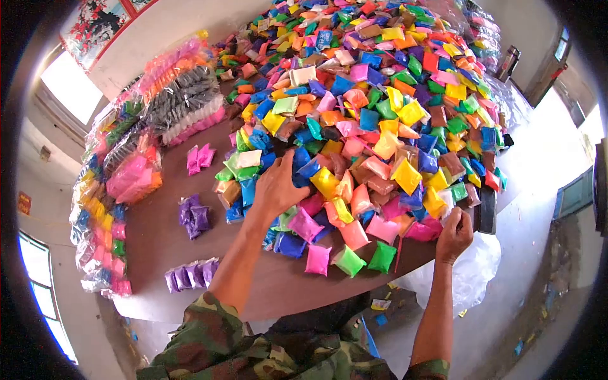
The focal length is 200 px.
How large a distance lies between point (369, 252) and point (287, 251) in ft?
0.576

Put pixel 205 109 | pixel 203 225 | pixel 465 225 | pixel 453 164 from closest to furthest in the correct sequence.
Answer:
pixel 465 225
pixel 453 164
pixel 203 225
pixel 205 109

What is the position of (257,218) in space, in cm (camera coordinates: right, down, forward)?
(-10.1, 5.7, 33.9)

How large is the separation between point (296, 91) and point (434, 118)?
1.153 feet

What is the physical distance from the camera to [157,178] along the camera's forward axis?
0.523 metres

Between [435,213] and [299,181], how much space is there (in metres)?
0.314

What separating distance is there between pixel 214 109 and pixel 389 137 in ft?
1.698

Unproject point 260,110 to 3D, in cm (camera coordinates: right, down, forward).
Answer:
(-14.0, -20.1, 47.0)

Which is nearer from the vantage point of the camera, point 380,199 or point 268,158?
point 380,199

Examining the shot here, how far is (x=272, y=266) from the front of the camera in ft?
1.299

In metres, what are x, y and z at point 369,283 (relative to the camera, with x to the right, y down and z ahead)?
(0.121, 0.207, 0.370)

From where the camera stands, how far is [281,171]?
0.385 m

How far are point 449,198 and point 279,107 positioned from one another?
0.466 m

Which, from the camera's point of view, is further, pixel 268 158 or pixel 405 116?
pixel 268 158

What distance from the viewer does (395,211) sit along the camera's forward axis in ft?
1.245

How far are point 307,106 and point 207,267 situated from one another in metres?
0.472

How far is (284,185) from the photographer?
371mm

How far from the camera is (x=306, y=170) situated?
0.426m

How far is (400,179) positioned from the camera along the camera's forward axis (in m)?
0.358

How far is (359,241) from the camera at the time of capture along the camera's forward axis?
388 mm

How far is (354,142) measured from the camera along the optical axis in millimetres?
441

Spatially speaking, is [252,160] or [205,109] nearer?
[252,160]

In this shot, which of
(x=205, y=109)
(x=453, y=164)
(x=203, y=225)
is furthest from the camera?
(x=205, y=109)
